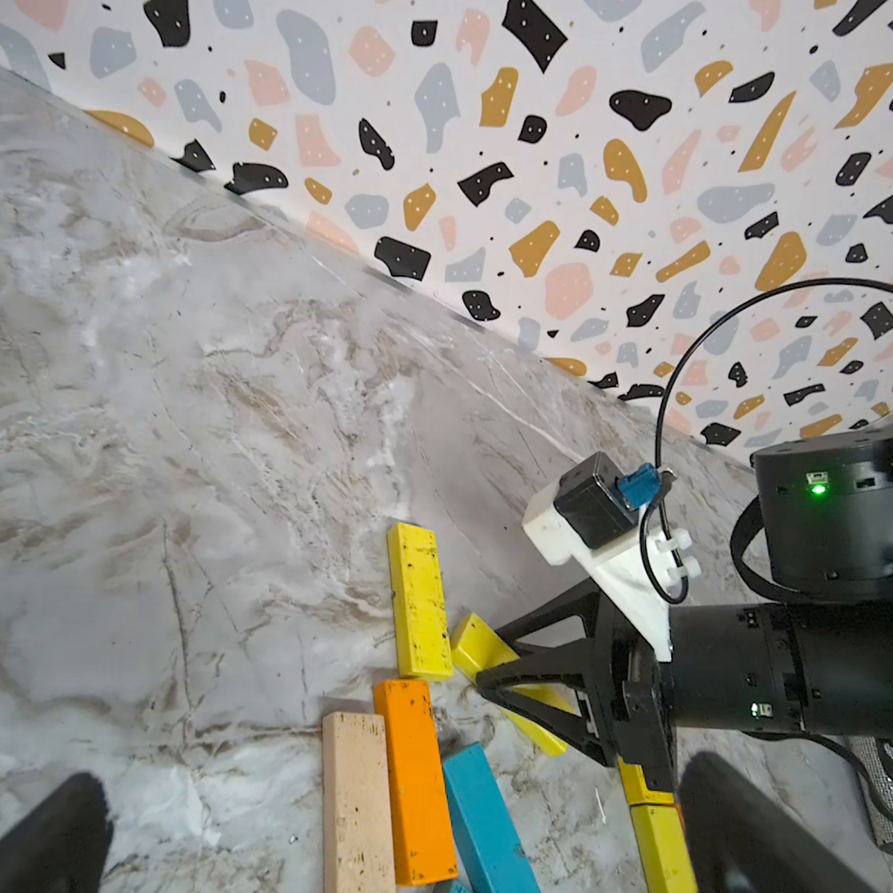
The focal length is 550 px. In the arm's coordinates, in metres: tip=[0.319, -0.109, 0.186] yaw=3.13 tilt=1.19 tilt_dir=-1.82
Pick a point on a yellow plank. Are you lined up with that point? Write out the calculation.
Yellow plank: pixel (412, 543)
Spot straight below the gripper: (148, 873)
Offset right in the picture ≈ 0.119 m
Offset up in the picture ≈ 0.165 m
Picture right, in the arm's axes = (cos(yaw), sin(yaw)) = (cos(3.13), sin(3.13)) = (-1.000, 0.012)
Picture up, in the arm's axes = (-sin(yaw), cos(yaw)) = (-0.012, -1.000)
Move = offset right · picture right + offset up · picture up = 0.119 · (-1.000, 0.012) + 0.165 · (-0.012, -1.000) = (-0.121, -0.164) m
Target = tip + move = (0.319, -0.109) + (-0.121, -0.164) = (0.198, -0.273) m
Distance to move = √((-0.121)² + (-0.164)²) = 0.204 m
Lined up (within 0.02 m)? 0.204 ≥ 0.02, so no
